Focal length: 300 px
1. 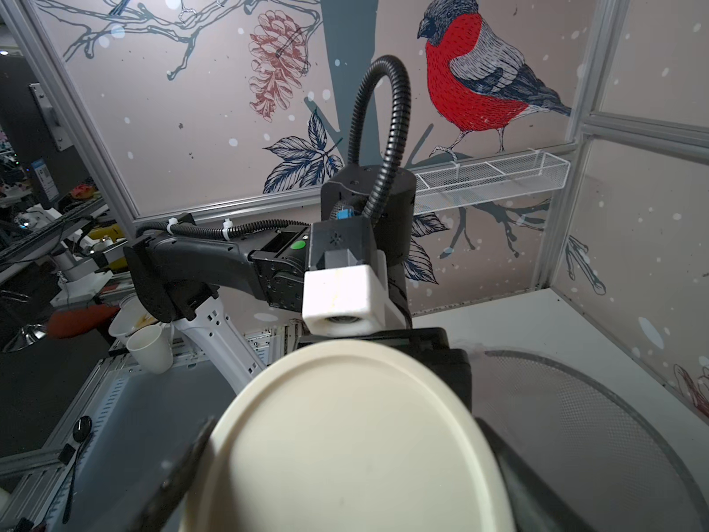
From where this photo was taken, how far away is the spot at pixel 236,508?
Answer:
About 74 millimeters.
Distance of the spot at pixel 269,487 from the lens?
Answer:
About 76 millimeters.
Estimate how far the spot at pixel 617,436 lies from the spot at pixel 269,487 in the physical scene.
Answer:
About 415 millimeters.
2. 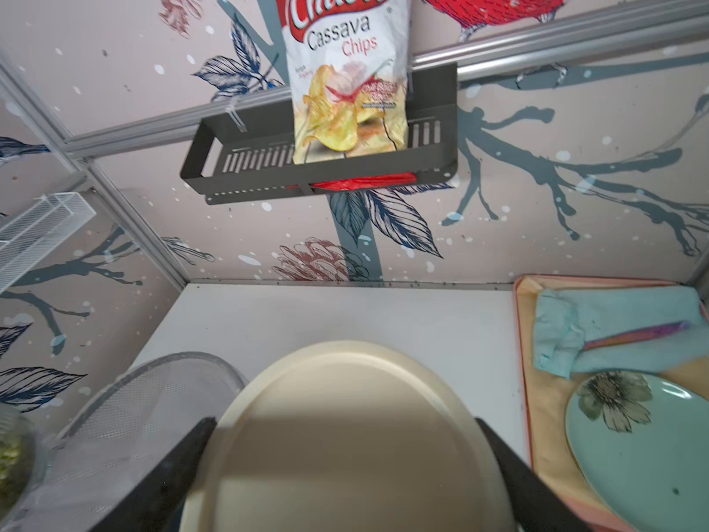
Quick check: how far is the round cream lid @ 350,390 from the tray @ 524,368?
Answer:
About 519 millimeters.
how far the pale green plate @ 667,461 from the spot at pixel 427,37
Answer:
About 594 millimeters.
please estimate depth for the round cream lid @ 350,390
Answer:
About 90 millimeters.
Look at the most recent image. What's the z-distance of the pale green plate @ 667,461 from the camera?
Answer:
About 400 millimeters.
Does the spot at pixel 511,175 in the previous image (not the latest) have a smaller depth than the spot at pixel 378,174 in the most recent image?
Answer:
No.
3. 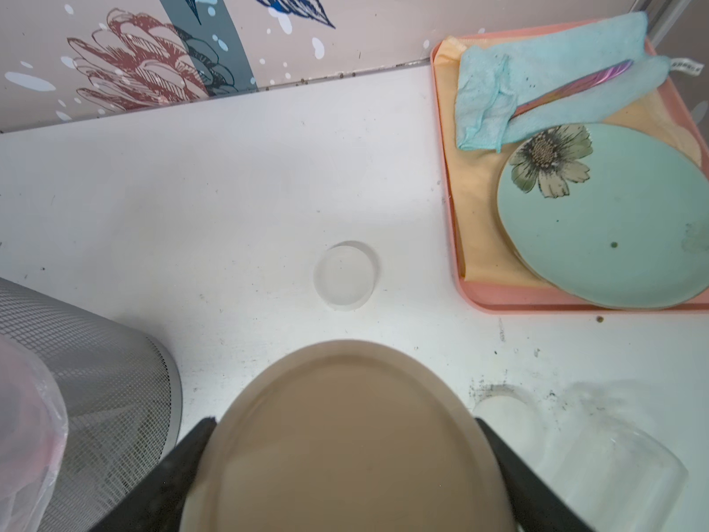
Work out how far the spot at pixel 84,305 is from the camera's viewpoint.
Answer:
About 353 millimeters.
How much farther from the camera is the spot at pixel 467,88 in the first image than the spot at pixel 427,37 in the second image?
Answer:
240 millimeters.
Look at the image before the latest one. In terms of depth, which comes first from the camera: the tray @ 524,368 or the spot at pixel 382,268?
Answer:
The tray @ 524,368.
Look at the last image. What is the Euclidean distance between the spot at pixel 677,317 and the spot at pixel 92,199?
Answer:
About 703 millimeters.
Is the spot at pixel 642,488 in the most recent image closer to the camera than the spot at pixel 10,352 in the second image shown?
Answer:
Yes.
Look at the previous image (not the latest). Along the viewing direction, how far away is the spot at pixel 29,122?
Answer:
About 576 millimeters.
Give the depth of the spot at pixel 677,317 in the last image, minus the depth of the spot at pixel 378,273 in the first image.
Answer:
150 millimeters.
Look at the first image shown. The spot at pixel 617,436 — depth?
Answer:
About 336 millimeters.
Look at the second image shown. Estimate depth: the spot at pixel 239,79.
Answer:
About 495 millimeters.
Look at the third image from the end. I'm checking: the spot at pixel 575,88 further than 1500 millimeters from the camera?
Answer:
No.
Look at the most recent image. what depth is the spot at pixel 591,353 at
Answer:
About 286 millimeters.
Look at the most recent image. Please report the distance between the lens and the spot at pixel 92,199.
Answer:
About 414 millimeters.
